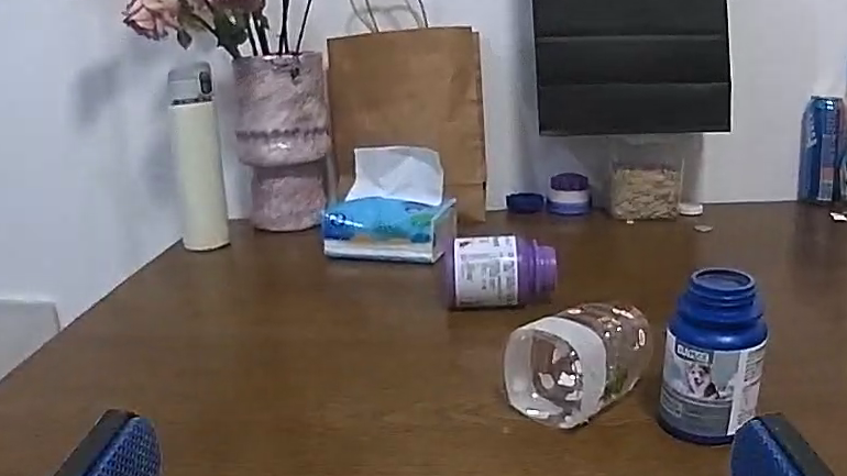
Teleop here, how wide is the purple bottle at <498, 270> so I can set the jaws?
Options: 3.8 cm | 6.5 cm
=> 6.5 cm
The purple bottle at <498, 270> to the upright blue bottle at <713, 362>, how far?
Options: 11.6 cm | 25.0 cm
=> 25.0 cm
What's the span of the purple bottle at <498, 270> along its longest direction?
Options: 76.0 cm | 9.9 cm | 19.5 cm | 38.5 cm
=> 9.9 cm
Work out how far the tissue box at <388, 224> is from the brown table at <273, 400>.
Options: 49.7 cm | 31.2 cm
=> 31.2 cm
